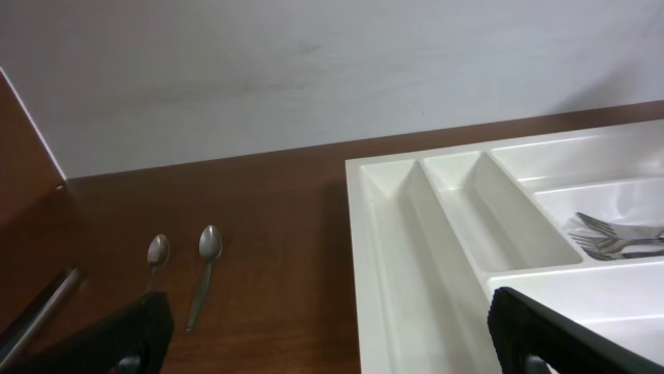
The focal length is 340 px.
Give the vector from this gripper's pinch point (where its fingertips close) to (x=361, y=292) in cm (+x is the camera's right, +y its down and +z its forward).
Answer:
(2.1, 4.2, 14.9)

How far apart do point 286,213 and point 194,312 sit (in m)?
0.17

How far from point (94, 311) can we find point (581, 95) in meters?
0.79

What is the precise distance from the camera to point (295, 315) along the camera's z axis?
0.993 feet

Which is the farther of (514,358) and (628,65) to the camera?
(628,65)

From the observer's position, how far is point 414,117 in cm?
60.9

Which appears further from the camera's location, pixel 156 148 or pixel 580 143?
pixel 156 148

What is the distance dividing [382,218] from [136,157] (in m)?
0.51

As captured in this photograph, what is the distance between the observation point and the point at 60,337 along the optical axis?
318 mm

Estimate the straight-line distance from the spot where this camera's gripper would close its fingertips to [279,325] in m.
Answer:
0.22

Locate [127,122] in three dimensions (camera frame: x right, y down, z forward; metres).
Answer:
(-0.376, -0.120, 0.609)

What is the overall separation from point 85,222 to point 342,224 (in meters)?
0.40

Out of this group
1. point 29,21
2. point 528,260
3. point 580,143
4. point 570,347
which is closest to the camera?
point 570,347

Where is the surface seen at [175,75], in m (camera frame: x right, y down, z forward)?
(-0.268, -0.191, 0.570)

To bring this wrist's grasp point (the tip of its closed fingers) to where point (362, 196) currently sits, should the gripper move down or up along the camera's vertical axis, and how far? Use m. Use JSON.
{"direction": "up", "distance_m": 0.024}

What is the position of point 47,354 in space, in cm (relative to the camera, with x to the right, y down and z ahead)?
(-5.2, 3.0, 6.1)

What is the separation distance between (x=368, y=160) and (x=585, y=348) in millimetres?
382

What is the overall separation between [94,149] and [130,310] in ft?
2.29

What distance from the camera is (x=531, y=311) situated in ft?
0.25

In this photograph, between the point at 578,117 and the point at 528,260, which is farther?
the point at 578,117

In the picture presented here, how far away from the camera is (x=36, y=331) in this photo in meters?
0.33

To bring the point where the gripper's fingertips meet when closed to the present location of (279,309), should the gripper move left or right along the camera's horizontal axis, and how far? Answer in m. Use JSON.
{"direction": "left", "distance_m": 0.049}

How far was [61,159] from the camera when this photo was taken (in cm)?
64.7

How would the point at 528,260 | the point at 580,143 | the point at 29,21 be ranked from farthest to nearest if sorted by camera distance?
the point at 29,21, the point at 580,143, the point at 528,260

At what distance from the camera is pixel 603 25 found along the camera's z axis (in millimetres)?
537

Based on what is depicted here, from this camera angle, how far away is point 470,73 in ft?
1.88

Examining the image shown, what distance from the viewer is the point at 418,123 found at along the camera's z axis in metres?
0.61
